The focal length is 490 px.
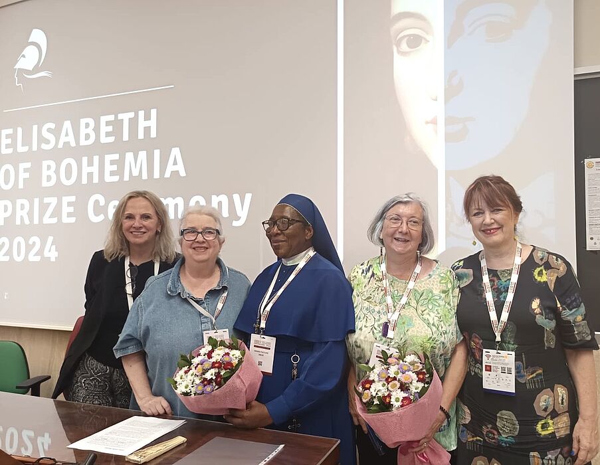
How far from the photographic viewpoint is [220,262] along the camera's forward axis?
8.29 ft

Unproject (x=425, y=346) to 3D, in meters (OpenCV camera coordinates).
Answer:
(0.55, 0.49, 2.14)

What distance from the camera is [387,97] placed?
9.92 feet

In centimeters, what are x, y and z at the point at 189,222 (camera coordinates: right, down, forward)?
(-55, -5, 245)

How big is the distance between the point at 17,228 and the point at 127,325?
8.69 feet

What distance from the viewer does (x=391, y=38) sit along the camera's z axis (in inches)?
119

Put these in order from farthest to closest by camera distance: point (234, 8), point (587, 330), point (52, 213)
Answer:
point (52, 213)
point (234, 8)
point (587, 330)

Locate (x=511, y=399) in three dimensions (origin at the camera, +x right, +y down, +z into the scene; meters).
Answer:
(0.90, 0.71, 2.10)

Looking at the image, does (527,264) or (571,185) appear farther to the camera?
(571,185)

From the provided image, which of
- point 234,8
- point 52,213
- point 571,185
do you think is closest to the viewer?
point 571,185

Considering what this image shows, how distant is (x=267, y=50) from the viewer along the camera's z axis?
3.38 meters

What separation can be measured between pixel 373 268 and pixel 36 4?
13.1 feet

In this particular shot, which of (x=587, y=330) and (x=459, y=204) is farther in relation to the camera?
(x=459, y=204)

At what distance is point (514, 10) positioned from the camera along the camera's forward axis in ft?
9.02

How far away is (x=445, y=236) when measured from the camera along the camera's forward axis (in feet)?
9.40

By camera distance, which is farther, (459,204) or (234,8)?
(234,8)

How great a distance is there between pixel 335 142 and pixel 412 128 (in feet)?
1.62

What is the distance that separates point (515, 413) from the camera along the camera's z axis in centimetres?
209

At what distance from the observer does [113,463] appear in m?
1.53

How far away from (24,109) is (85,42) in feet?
2.81

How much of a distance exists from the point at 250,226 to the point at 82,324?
1.22 metres

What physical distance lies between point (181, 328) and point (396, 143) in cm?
166

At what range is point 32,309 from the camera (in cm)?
414
